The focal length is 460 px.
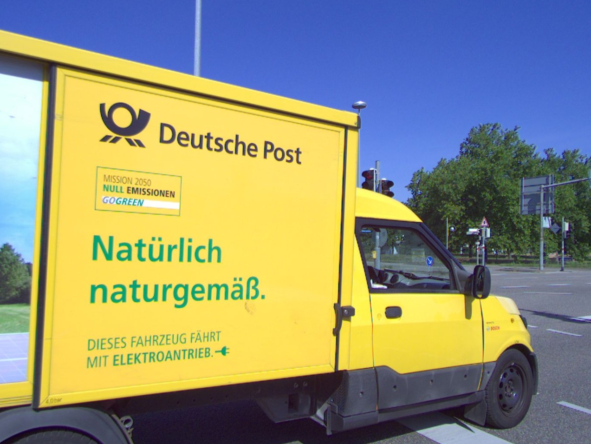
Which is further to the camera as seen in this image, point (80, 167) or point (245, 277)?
point (245, 277)

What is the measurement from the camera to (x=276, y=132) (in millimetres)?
2512

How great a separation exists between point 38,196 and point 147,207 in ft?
1.53

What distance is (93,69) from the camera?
1946mm

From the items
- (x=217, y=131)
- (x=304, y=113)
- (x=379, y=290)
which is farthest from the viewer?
(x=379, y=290)

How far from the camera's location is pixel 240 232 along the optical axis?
2.38 m

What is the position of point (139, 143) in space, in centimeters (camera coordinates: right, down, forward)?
(-73, -35, 209)

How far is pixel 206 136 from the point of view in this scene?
225 cm

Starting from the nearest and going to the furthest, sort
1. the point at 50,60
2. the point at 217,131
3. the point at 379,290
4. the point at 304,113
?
the point at 50,60, the point at 217,131, the point at 304,113, the point at 379,290

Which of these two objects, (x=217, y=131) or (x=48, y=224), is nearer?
(x=48, y=224)

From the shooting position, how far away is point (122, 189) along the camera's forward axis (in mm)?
2066

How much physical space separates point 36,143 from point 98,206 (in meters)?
0.36

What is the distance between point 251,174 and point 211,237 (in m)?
0.39

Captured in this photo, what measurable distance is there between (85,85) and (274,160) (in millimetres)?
1012

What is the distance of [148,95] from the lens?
2.11m

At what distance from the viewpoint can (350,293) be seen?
315 centimetres

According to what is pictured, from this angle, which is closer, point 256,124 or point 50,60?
point 50,60

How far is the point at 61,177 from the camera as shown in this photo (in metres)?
1.90

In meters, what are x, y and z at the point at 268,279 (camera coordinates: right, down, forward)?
(-0.15, 0.30, 2.47)

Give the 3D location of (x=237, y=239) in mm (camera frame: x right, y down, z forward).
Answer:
(-309, 88, 2378)

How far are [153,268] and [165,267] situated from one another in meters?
0.06

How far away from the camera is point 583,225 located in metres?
59.1

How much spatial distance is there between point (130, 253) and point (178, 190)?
373 millimetres
